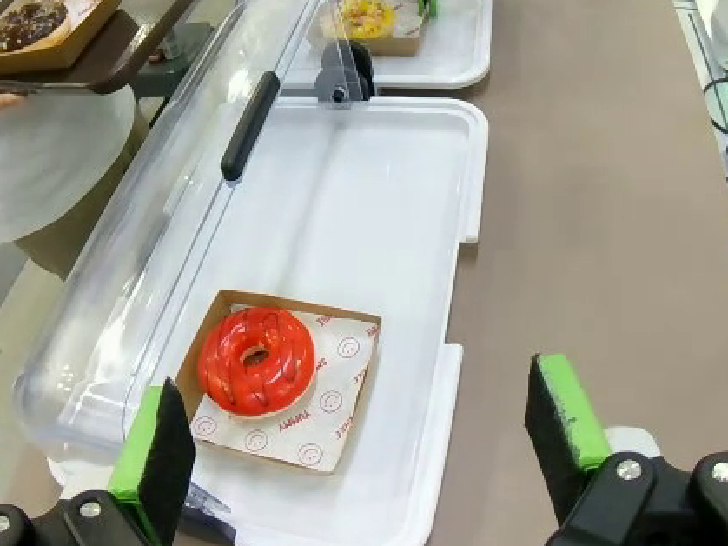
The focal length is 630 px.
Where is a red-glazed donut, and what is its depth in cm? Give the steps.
Position in the image: (251, 385)
Edges: (200, 362), (313, 362)
Apparent span = 313 - 200 = 113 px
Physical span ~ 8.8 cm
Distance = focal length * physical span / apparent span = 630 * 8.8 / 113 = 49.1 cm
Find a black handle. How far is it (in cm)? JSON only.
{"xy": [235, 159], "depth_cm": 37.9}
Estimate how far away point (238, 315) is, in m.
0.50
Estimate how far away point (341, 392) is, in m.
0.47
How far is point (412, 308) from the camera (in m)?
0.51
